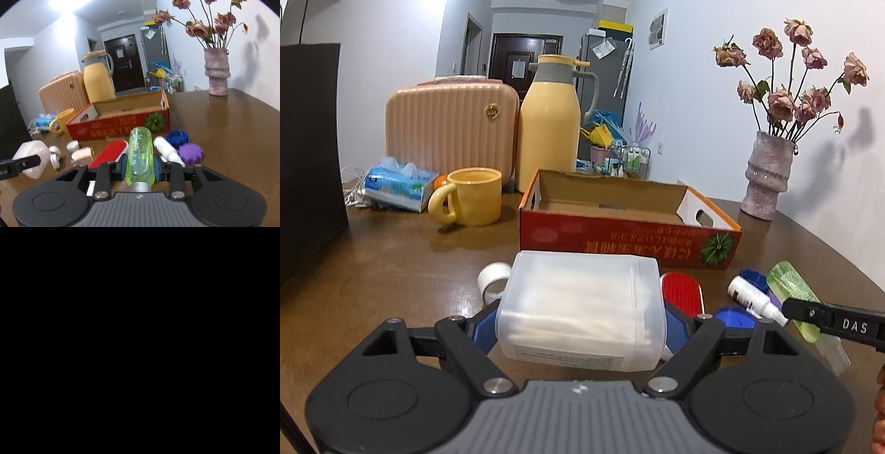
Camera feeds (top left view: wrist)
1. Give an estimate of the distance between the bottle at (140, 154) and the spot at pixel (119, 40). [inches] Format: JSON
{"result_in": 195.1}
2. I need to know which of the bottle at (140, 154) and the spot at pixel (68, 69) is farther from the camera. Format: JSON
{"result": "spot at pixel (68, 69)"}
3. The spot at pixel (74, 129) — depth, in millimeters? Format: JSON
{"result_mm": 377}
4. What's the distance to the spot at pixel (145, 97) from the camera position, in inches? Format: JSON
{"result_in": 21.0}
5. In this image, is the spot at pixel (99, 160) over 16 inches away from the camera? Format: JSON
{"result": false}
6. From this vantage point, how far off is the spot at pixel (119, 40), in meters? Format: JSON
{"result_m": 3.910}
